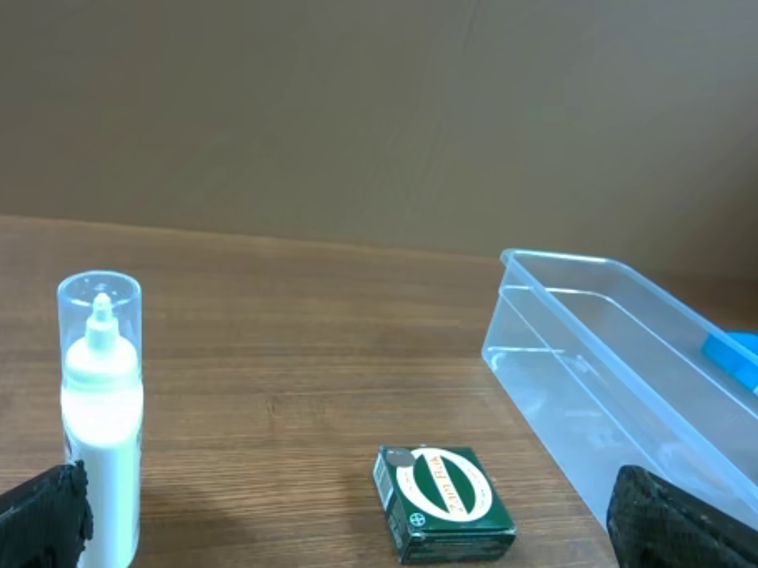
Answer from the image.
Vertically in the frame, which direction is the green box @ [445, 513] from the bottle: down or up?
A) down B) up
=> A
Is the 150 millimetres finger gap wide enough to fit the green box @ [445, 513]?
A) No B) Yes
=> B
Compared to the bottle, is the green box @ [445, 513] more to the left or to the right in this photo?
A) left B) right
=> B
